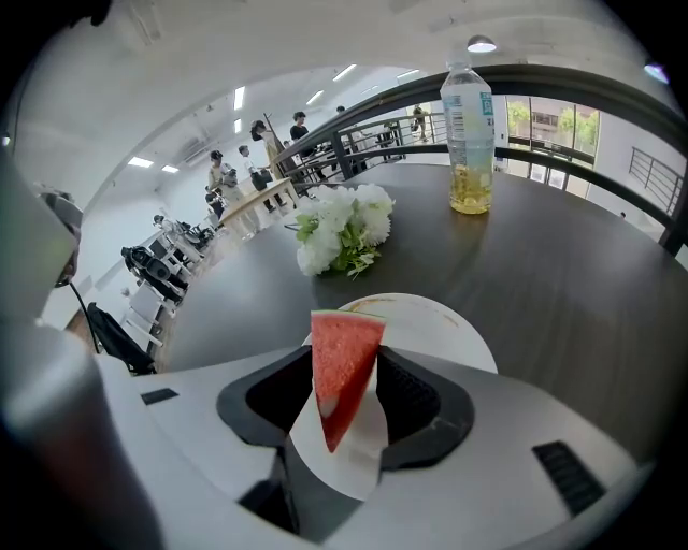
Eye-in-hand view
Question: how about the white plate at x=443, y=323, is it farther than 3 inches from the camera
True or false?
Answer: True

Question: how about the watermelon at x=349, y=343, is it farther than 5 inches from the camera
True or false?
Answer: False

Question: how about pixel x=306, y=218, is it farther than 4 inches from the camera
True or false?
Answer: True

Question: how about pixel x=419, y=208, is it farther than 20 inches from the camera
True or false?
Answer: False

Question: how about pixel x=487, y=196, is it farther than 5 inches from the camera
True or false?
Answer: True

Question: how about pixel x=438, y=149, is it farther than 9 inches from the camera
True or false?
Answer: True

